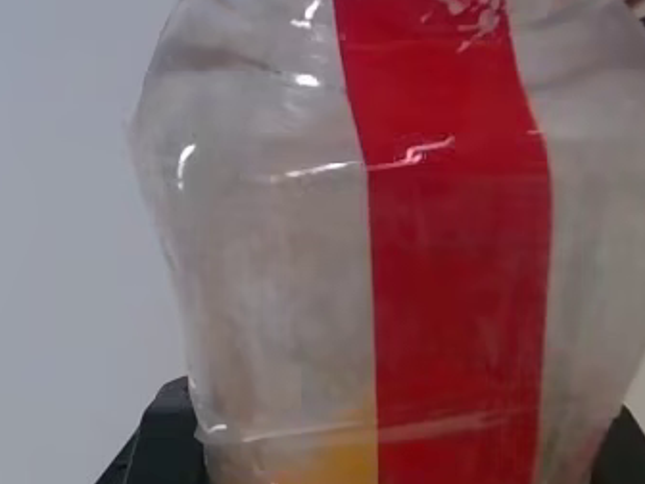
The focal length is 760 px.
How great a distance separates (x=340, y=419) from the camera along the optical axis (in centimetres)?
6.0

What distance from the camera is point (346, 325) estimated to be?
0.058m

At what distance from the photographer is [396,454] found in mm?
60

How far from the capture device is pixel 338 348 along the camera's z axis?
0.059 metres

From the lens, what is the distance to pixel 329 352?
0.193 ft

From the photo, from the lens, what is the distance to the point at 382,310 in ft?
0.191
